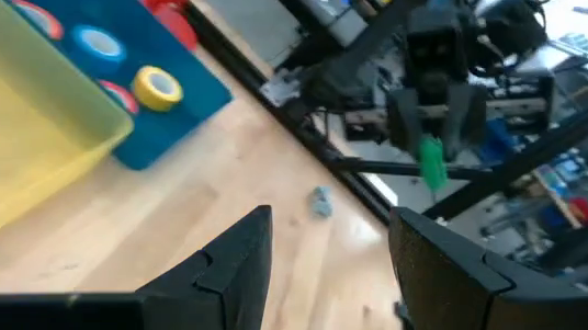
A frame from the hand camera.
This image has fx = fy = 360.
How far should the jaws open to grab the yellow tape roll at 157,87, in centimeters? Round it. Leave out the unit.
6
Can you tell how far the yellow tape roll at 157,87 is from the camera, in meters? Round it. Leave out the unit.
0.47
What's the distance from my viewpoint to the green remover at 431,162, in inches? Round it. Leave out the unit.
10
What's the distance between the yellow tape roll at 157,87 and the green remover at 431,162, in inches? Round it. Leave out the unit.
14
